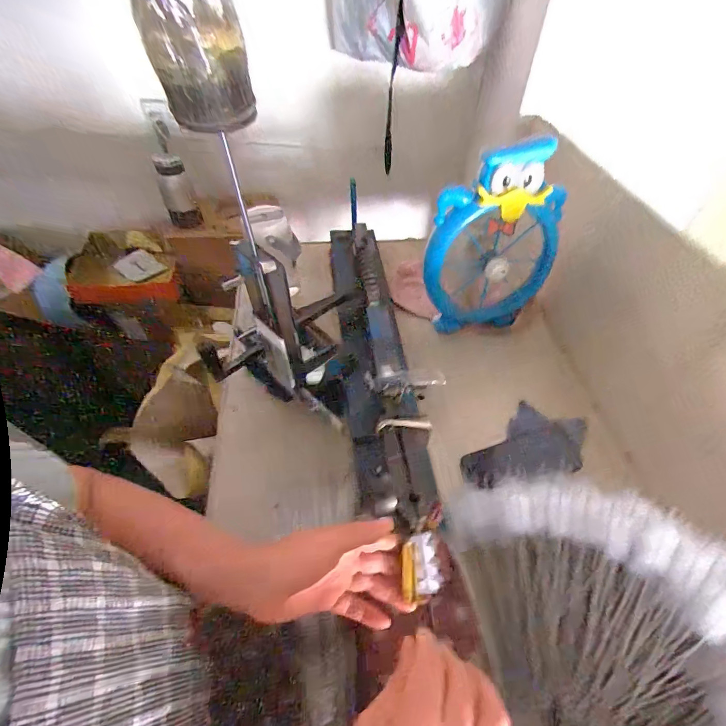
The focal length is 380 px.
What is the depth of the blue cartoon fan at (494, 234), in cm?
63.4
